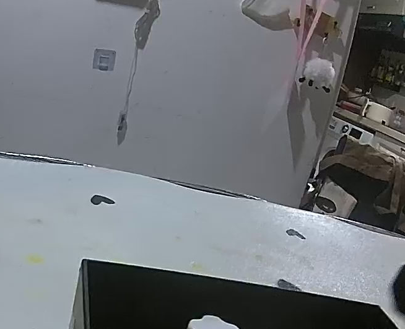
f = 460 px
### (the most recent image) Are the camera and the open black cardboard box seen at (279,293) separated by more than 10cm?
Yes.

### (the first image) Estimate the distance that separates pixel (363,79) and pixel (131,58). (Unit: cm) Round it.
Straight line: 286cm.

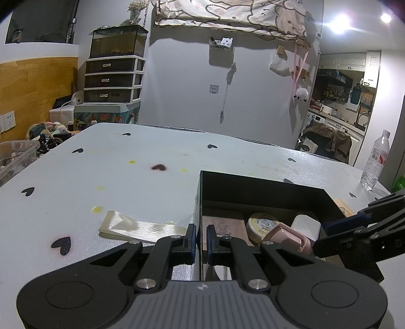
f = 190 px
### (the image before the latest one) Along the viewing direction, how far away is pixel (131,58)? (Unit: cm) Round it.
It's about 121cm away.

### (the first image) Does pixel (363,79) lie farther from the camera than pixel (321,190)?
Yes.

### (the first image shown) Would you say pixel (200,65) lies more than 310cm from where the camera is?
No.

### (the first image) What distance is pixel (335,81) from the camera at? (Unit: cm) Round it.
135cm.

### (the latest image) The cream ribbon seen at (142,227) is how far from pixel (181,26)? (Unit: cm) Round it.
Just about 120cm.

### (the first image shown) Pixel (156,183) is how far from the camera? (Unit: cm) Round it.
Approximately 63cm.

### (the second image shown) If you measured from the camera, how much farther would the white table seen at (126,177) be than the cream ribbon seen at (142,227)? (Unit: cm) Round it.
Something like 10cm.

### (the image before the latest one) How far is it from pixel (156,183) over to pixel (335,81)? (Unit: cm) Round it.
Straight line: 90cm.

